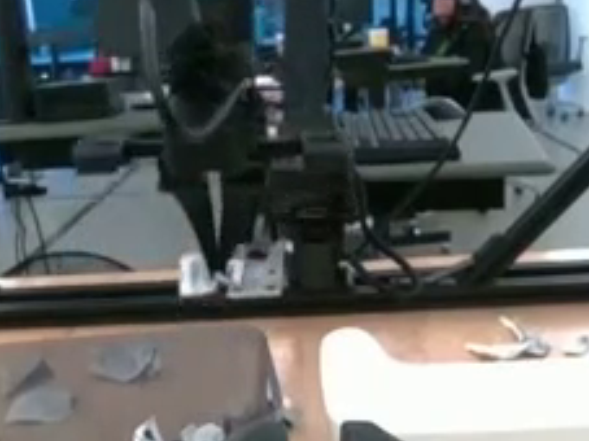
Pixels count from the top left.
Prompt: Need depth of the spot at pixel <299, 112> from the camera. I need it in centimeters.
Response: Depth: 74.1 centimeters.

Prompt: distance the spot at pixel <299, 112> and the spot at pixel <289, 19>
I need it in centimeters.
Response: Estimated: 7.8 centimeters.

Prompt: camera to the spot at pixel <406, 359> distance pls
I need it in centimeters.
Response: It's about 64.8 centimeters away.

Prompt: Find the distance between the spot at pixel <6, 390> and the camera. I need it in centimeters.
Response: Around 48.6 centimeters.

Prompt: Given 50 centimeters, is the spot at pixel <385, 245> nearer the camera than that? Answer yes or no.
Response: no

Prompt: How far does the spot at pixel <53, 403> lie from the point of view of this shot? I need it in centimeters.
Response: Roughly 49.0 centimeters from the viewpoint.

